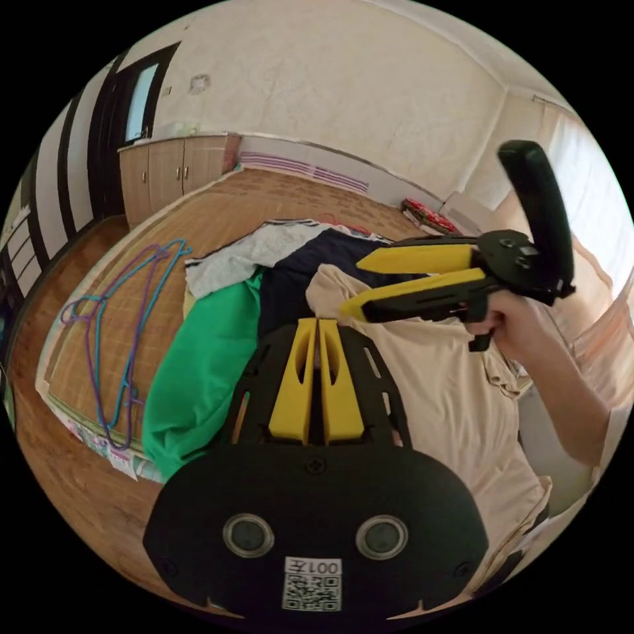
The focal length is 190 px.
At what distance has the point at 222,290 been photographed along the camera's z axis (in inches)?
11.61

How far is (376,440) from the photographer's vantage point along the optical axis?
5.7 centimetres

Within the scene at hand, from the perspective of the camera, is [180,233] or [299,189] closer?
[180,233]

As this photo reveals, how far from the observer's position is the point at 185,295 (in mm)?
298

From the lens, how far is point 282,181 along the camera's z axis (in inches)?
48.84

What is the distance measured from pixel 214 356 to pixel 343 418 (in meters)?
0.19

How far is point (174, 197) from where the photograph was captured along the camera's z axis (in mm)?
1116

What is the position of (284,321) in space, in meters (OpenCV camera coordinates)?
(-0.047, 0.000, 0.239)

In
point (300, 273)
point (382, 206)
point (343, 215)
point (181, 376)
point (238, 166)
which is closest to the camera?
point (181, 376)

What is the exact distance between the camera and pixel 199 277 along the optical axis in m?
0.29

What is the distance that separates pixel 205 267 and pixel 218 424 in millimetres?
283

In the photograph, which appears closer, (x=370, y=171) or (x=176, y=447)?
(x=176, y=447)

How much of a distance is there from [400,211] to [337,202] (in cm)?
113.7

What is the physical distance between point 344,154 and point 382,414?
2187 mm

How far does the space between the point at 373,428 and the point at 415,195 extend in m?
2.51

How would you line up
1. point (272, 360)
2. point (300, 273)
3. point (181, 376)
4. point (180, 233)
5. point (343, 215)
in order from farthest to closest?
point (343, 215) → point (180, 233) → point (300, 273) → point (181, 376) → point (272, 360)

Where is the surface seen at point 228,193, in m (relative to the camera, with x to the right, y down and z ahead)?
(-0.503, -0.696, 0.801)

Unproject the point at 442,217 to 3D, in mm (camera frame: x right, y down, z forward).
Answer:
(1341, -1142, 1599)

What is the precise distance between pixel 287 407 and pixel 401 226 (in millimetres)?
1677

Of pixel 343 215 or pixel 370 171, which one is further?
pixel 370 171

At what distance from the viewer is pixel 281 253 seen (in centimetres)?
34.6

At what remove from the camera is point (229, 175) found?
3.631 ft

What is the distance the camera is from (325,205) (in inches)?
40.55
